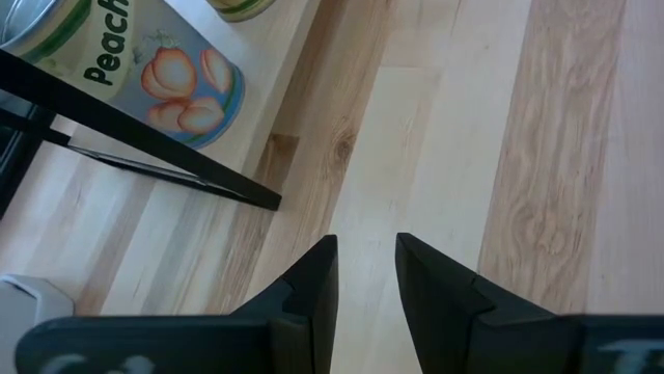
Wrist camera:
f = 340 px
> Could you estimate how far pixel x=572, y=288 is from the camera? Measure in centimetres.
15.1 cm or so.
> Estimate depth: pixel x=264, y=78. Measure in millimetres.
The camera is 210 mm from pixel x=264, y=78.
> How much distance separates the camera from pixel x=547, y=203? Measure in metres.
Roughly 0.166 m from the viewpoint.
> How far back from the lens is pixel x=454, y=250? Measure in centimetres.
About 17.6 cm from the camera.
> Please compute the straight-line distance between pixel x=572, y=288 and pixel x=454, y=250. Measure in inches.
Straight line: 2.1 in.
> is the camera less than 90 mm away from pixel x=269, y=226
no
